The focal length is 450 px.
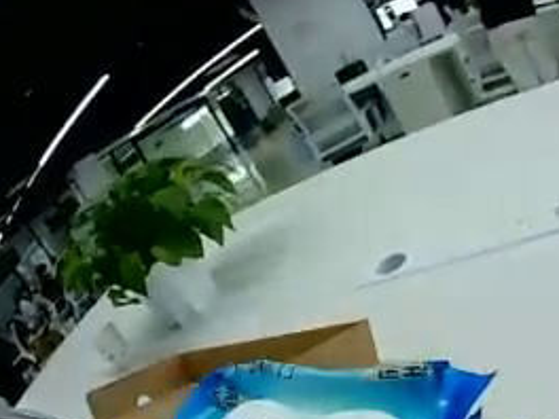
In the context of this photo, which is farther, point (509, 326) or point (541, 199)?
point (541, 199)

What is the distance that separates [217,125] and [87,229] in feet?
18.493

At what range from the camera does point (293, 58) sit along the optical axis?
5.537 metres

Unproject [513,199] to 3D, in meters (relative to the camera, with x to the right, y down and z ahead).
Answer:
(0.280, -0.016, 0.490)

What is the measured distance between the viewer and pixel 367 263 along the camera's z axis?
0.580 metres

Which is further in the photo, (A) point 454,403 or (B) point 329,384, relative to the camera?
(B) point 329,384

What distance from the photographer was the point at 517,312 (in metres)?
0.326

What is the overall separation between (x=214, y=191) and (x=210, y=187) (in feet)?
0.044

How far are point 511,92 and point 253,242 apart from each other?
2.439 meters

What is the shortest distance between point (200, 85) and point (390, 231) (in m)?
6.035

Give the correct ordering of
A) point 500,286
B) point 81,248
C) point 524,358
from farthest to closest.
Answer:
point 81,248 > point 500,286 > point 524,358

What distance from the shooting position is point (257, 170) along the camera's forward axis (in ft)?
17.906

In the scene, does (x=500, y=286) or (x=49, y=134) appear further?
(x=49, y=134)

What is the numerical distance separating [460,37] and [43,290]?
5671 mm

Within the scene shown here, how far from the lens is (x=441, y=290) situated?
0.422 metres

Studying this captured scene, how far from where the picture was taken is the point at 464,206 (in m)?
0.554

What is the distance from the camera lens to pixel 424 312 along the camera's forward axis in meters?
0.410

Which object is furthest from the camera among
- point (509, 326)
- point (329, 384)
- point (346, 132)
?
point (346, 132)

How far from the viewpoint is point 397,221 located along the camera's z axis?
2.100 ft

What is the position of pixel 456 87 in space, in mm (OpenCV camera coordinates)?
(1270, -947, 3099)

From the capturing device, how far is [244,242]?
1.079 m

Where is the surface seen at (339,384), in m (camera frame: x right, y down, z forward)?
(0.022, 0.070, 0.170)

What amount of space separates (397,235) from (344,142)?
2869 millimetres
